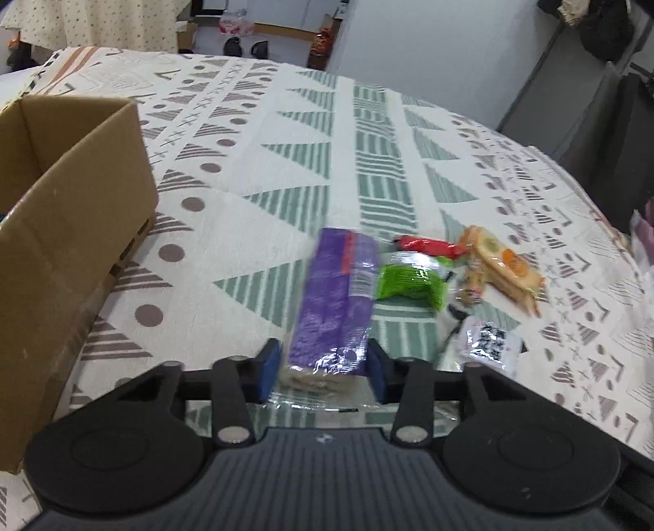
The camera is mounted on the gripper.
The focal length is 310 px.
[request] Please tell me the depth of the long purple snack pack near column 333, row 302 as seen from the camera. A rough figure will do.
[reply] About 15cm
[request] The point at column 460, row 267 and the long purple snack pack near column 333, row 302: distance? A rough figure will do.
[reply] About 15cm
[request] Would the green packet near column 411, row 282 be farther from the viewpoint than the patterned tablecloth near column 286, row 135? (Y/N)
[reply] N
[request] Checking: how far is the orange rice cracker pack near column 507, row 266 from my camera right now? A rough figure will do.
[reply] About 24cm
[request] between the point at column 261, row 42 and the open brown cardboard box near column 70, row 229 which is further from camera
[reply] The point at column 261, row 42
